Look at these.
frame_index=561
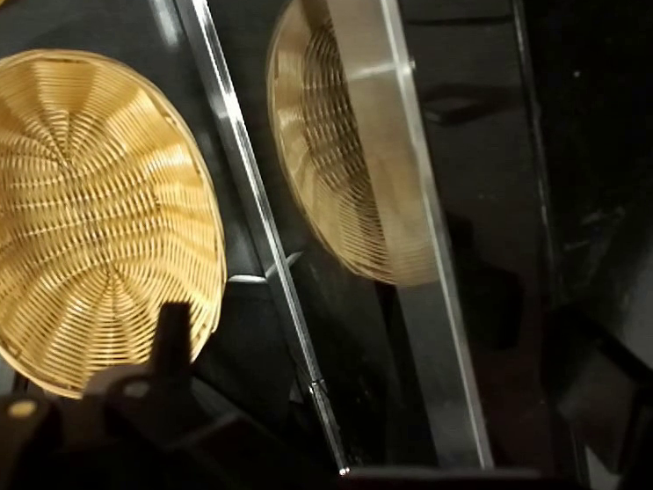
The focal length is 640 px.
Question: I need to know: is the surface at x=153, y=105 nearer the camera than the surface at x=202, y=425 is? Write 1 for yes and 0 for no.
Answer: 0

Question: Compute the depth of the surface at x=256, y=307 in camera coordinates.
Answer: ~18.4 in

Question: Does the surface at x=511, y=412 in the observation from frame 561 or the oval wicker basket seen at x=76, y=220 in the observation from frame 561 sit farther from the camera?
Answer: the oval wicker basket seen at x=76, y=220 in the observation from frame 561

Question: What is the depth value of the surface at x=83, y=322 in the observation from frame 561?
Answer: ~17.4 in

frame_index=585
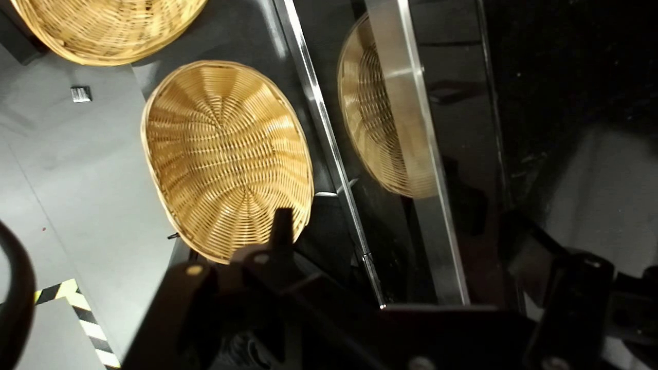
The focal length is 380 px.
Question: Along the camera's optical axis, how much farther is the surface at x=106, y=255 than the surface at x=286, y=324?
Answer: ~50.9 in

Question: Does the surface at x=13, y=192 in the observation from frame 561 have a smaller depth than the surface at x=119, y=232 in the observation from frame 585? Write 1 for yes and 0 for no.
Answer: 1

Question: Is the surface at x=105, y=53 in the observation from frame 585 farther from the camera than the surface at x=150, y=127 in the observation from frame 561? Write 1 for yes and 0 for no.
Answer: 0

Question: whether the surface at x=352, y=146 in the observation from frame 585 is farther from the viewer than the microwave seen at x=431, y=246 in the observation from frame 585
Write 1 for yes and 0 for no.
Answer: 1

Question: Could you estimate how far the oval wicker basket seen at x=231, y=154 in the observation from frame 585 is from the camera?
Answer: ~17.6 in

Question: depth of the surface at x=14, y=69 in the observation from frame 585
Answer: ~45.1 in

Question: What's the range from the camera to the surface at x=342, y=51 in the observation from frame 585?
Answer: ~15.4 in

